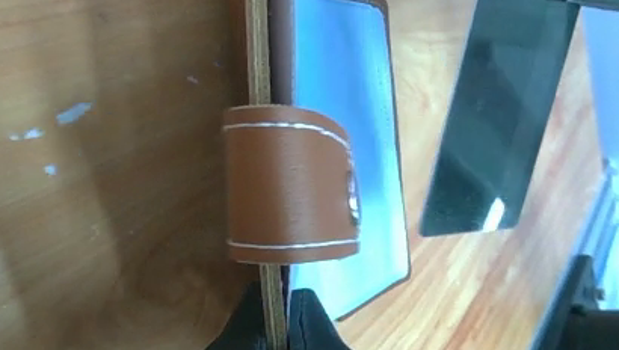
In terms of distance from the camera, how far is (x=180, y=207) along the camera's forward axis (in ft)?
0.513

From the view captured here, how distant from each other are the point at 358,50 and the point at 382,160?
0.037 metres

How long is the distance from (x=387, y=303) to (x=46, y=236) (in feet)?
0.481

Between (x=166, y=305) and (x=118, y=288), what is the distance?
0.050ft

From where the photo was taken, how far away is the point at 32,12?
12.8 cm

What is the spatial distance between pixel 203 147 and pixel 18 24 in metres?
0.054

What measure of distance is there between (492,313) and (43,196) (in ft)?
0.891

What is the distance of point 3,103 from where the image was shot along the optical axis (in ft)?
0.395

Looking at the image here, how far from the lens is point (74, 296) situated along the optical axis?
5.06 inches

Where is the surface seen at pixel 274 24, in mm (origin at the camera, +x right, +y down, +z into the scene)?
(-6, -25, 109)

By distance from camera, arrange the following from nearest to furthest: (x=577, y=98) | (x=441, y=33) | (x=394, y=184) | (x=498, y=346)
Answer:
(x=394, y=184)
(x=441, y=33)
(x=498, y=346)
(x=577, y=98)

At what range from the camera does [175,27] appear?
6.34 inches

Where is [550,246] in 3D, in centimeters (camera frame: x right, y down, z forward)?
(16.8, 5.0, 45.8)

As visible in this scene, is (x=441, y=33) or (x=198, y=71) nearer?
(x=198, y=71)

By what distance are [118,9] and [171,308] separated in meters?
0.069

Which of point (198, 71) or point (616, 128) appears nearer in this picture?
point (198, 71)

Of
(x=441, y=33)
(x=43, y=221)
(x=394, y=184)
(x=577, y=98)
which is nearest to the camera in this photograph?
(x=43, y=221)

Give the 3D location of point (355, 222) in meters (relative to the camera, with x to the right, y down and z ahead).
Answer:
(0.008, 0.008, 0.114)

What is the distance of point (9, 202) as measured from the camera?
0.119 metres

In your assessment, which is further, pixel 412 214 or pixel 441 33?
pixel 441 33

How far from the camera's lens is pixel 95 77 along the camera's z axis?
13.9cm

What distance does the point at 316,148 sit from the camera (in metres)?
0.107

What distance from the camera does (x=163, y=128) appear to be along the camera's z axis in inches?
6.07
